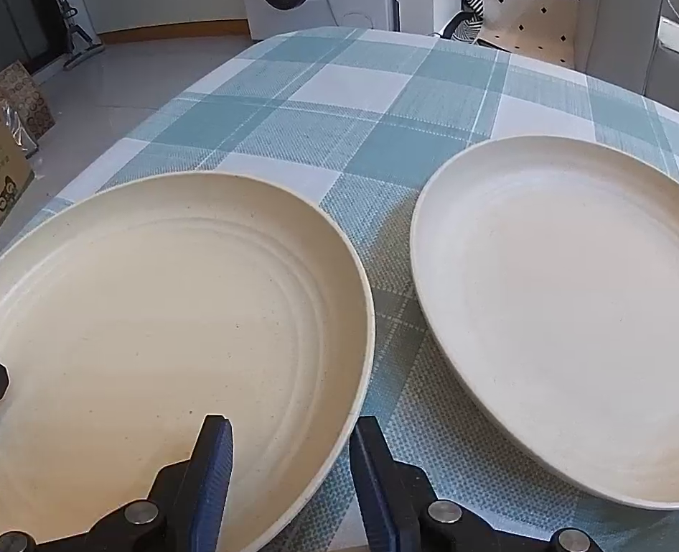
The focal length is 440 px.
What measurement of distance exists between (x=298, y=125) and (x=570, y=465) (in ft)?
0.823

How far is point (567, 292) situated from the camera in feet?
0.600

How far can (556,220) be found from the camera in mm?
212

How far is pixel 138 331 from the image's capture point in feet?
0.568

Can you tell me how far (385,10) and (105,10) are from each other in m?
1.630

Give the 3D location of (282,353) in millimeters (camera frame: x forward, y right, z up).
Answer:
(163, -21, -29)

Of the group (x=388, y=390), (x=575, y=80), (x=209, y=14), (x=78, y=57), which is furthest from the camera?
(x=78, y=57)

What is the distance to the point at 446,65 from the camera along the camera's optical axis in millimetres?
348

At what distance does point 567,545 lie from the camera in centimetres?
6.2

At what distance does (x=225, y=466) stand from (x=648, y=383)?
6.63 inches

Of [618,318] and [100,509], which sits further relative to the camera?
[618,318]

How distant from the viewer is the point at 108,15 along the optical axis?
190.4cm

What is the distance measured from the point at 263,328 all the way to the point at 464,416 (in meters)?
0.083

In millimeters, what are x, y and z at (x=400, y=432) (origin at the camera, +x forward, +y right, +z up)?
(146, 22, -54)

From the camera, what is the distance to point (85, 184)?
26.3cm

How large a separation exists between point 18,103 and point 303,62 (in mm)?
1482

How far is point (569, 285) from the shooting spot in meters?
0.185

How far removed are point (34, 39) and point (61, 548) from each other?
2660mm

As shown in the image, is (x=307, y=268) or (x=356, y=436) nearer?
(x=356, y=436)

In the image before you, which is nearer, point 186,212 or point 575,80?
point 186,212

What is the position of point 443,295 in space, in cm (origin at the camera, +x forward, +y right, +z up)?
(17.4, 4.2, -0.7)

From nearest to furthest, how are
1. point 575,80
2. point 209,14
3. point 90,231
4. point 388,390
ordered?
point 388,390 → point 90,231 → point 575,80 → point 209,14

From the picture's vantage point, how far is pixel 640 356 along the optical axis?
0.159m
